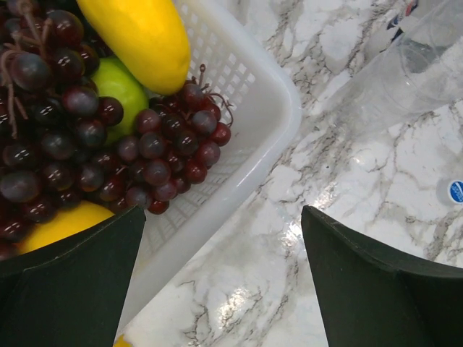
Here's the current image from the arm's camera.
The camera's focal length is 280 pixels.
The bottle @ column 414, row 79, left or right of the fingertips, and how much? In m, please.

right: 0.135 m

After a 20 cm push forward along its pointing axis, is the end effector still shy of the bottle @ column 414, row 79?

no

